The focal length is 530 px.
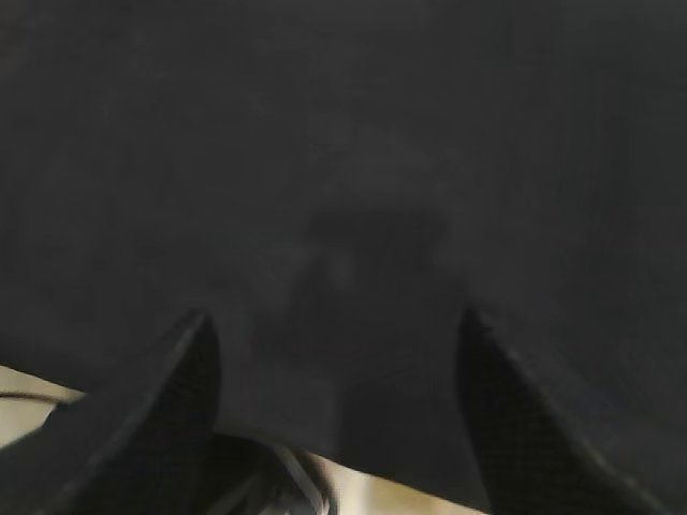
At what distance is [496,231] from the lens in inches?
12.18

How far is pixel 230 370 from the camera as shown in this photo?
290 millimetres

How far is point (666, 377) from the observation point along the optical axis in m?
0.278

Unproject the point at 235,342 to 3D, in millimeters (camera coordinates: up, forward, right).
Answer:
(-59, 295, -62)

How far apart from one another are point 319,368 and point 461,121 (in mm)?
175

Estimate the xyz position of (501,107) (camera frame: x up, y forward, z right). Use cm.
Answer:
(8.3, 33.6, 9.9)

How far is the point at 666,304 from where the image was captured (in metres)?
0.291

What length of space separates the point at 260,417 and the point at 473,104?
0.749ft

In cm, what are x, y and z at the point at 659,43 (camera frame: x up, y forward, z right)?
(12.7, 34.6, 20.4)

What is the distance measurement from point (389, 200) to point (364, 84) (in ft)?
0.275

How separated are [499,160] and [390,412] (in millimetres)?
163

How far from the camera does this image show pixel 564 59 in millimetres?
345

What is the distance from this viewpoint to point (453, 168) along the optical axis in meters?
0.324

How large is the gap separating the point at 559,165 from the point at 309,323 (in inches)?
7.00

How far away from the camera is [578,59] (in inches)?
13.56

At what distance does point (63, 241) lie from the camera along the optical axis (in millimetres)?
322

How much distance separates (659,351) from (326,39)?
276 millimetres

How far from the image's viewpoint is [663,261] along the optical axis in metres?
0.299
